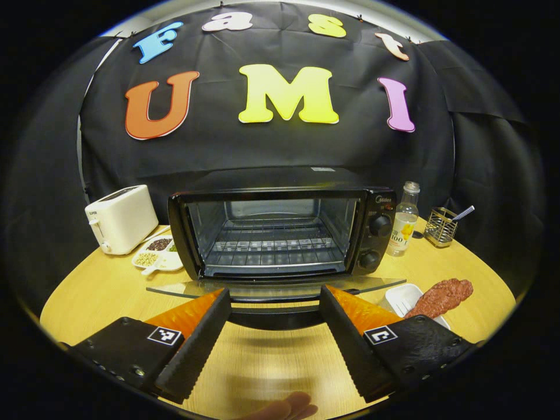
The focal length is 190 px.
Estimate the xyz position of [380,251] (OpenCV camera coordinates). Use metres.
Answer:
(0.160, 0.073, 0.260)

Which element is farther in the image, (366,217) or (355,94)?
(355,94)

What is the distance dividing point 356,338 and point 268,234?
13.23 inches

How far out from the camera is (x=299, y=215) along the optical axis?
46.5 centimetres

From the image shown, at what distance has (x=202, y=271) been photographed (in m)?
0.279

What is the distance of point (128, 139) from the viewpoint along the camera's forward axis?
449 mm

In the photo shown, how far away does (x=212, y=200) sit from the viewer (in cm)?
22.1

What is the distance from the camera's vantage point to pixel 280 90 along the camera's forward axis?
0.482 m

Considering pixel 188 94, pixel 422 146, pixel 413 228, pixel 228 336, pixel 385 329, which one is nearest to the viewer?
pixel 385 329

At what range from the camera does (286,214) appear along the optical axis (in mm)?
466

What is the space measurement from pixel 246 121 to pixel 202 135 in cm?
14.4

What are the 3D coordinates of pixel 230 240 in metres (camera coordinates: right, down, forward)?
(-0.102, 0.071, 0.368)

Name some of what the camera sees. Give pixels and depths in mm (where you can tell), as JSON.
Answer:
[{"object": "white tray", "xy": [402, 297], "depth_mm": 212}, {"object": "clear bottle", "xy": [404, 224]}, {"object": "white toaster", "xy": [121, 219], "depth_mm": 330}, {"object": "black electric oven", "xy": [279, 233], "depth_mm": 397}]

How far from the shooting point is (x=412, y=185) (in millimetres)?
302

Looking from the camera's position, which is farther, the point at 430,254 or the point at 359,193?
the point at 430,254

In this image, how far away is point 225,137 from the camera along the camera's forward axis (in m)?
0.515

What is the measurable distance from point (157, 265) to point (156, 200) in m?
0.325

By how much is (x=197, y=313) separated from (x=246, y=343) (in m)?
0.156
